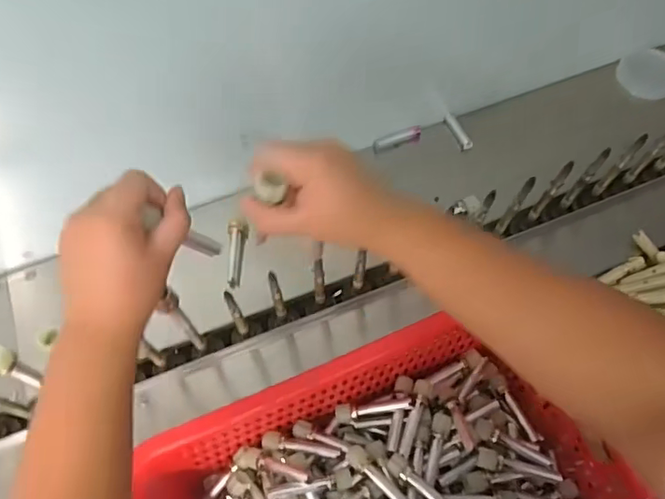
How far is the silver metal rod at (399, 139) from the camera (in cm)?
81.7
